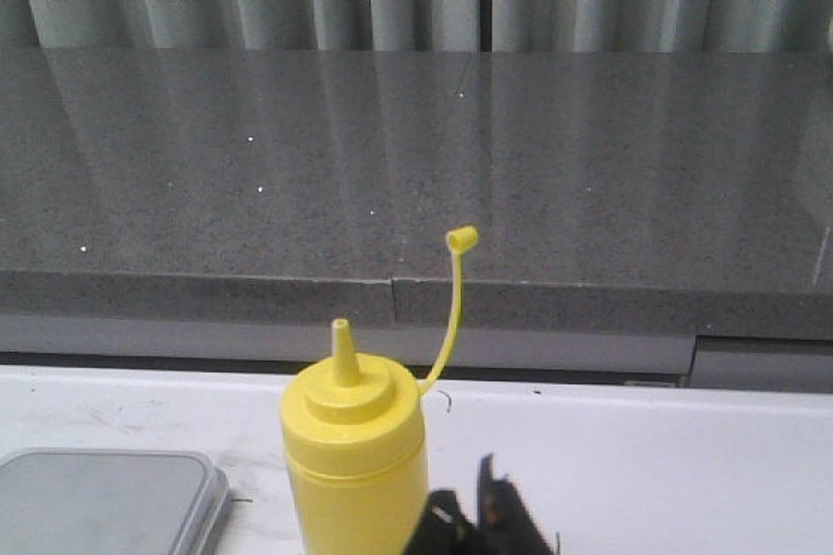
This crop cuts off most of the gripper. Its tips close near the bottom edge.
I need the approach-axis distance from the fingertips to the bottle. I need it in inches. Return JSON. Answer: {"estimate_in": 6.6}
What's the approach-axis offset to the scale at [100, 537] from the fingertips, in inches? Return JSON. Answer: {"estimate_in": 9.8}
